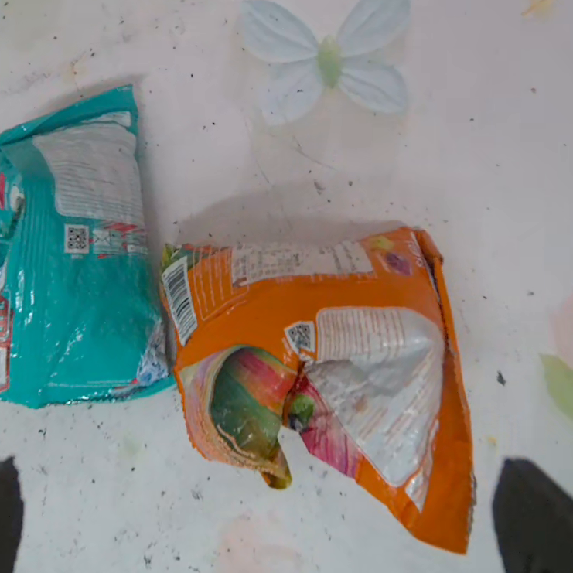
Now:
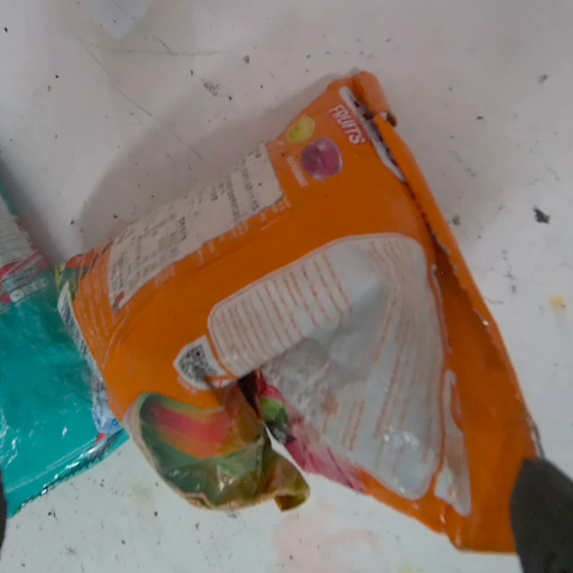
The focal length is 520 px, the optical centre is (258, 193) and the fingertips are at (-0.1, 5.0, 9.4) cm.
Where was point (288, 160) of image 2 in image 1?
[376, 254]
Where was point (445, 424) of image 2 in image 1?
[427, 449]
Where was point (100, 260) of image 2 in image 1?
[221, 253]
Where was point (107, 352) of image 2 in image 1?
[216, 309]
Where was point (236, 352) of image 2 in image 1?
[328, 340]
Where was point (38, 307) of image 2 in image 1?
[140, 264]
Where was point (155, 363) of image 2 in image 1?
[267, 325]
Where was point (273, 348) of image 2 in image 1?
[351, 349]
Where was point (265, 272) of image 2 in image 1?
[359, 305]
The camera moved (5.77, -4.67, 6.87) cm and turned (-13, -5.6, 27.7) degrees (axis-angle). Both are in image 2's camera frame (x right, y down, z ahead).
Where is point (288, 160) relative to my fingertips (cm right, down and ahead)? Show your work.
Same point in image 1: (376, 254)
Lens distortion: small
Corrected for the turn = (376, 254) rotated by (13, 5.6, -27.7) degrees = (418, 63)
Shift in x = 418 - 288 = 130 px
Pixels from centre = 418 - 258 = 160 px
Depth = (focal length * move right - pixels from centre * move ahead) / shift = (520 * 5.77 - 160 * 6.87) / 130 = (3000.4 - 1099.2) / 130 = 1901.2 / 130 = 14.6 cm
Right of the camera = (x - centre x) * depth / focal length = (288 - 258) * 14.6 / 520 = 0.8 cm
Down from the camera = (y - centre y) * depth / focal length = (160 - 193) * 14.6 / 520 = -0.9 cm
From the fingertips = (right, down, depth) - fingertips = (0.8, -0.9, 14.6) - (-0.1, 5.0, 9.4) = (0.9, -5.9, 5.2) cm
Between the fingers? no
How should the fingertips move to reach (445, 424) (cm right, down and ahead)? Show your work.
Same point in image 1: (427, 449)
Lens distortion: small
Corrected for the turn = (427, 449) rotated by (13, 5.6, -27.7) degrees = (543, 213)
Shift in y = 213 - 424 = -211 px
Pixels from centre = 213 - 193 = 20 px
Depth = (focal length * move down - pixels from centre * move ahead) / shift = (520 * (-4.67) - 20 * 6.87) / (-211) = (-2428.4 - 137.4) / (-211) = -2565.8 / (-211) = 12.2 cm
Right of the camera: about 4.4 cm
Down from the camera: about 5.1 cm
From the fingertips = (right, down, depth) - fingertips = (4.4, 5.1, 12.2) - (-0.1, 5.0, 9.4) = (4.5, 0.1, 2.8) cm
Between the fingers? no
